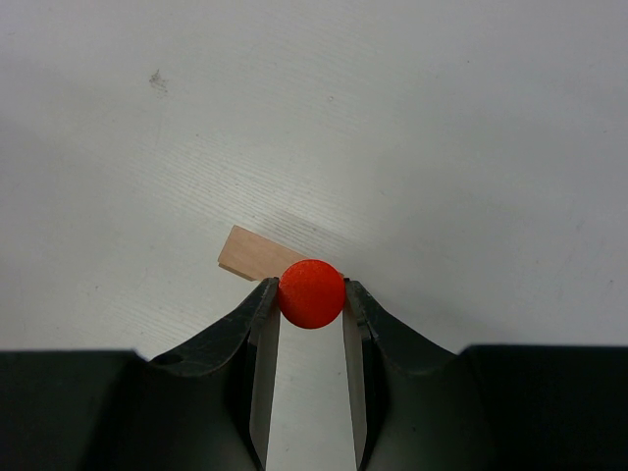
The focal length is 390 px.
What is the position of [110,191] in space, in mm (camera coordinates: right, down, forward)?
(-159, -33, 305)

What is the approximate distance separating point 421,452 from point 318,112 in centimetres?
28.3

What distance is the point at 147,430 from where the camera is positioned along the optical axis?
0.134ft

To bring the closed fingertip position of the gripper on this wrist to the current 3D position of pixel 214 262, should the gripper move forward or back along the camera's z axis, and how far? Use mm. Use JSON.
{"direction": "forward", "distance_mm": 150}

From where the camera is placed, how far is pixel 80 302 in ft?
0.987

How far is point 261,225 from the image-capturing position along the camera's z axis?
11.77 inches

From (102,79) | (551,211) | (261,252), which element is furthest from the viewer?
(102,79)

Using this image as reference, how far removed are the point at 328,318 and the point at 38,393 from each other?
0.355 ft

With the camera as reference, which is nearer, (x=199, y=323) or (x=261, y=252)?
(x=261, y=252)

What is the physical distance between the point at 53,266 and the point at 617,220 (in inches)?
17.23

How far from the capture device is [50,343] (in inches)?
11.81

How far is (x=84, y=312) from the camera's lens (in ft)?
0.985

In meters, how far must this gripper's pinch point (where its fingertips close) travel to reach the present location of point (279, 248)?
0.089

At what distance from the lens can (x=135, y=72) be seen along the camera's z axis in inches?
12.24

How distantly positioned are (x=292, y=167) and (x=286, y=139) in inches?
0.89

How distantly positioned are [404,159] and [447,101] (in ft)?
0.188

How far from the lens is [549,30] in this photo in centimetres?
30.0

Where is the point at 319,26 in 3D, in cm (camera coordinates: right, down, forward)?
(0.7, -16.6, 30.7)

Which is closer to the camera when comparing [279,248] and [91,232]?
[279,248]

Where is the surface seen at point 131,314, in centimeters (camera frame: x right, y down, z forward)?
(-13.9, 6.3, 29.9)

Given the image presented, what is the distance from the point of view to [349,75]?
304mm

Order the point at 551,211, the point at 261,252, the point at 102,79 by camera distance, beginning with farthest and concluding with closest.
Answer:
the point at 102,79, the point at 551,211, the point at 261,252

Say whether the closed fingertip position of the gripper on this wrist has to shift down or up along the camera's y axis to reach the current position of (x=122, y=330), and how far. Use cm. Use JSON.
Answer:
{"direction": "down", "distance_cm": 5.4}

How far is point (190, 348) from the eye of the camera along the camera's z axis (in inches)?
3.20

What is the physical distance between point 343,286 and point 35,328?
0.287 m

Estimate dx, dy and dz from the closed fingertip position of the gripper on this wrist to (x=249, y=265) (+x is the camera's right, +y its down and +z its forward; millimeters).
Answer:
(-37, -2, 86)

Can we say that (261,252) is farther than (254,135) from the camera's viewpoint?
No
